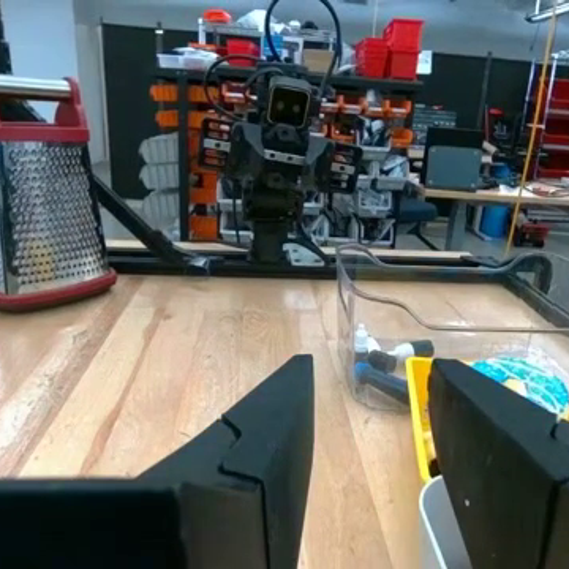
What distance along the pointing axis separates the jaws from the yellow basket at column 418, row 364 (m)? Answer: 0.261 m
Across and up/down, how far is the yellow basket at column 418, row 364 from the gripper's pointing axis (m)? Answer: right 0.066 m and down 0.143 m
